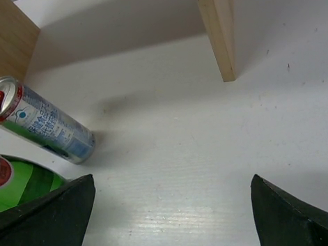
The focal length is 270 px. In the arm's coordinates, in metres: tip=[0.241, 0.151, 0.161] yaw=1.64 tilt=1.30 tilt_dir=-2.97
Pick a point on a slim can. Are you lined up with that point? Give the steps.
Slim can: at (36, 120)
Spot straight below the gripper: (231, 223)
Error right in the picture ≈ -0.180 m
Error up in the picture ≈ 0.103 m
Picture right, in the arm's axes = (cos(yaw), sin(yaw)) = (cos(1.64), sin(1.64)) = (-0.069, 0.998)
Picture up, in the arm's axes = (-sin(yaw), cos(yaw)) = (-0.998, -0.069)
Move = error right × picture right + error up × picture up = -0.180 × (-0.069, 0.998) + 0.103 × (-0.998, -0.069) = (-0.090, -0.187) m
Goal = tip + move = (0.241, 0.151) + (-0.090, -0.187) = (0.151, -0.036) m
Distance to move = √((-0.090)² + (-0.187)²) = 0.208 m
Lined up (within 0.02 m)? 0.208 ≥ 0.02, so no
